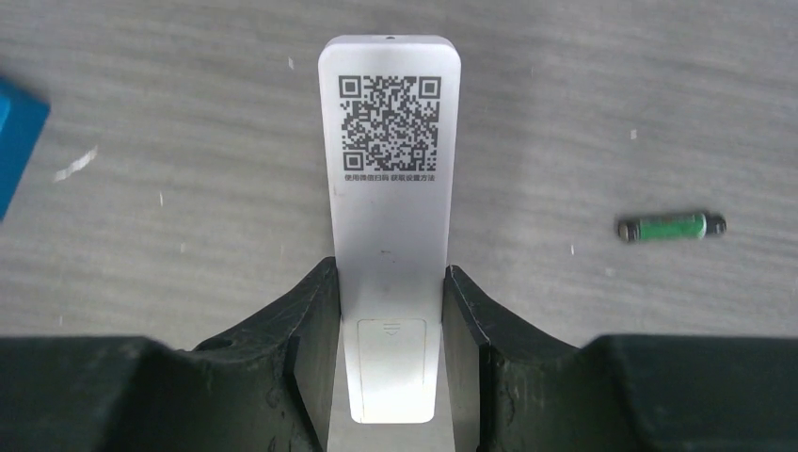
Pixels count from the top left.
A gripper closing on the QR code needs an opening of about 2.5 cm.
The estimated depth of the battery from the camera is 18.2 cm.
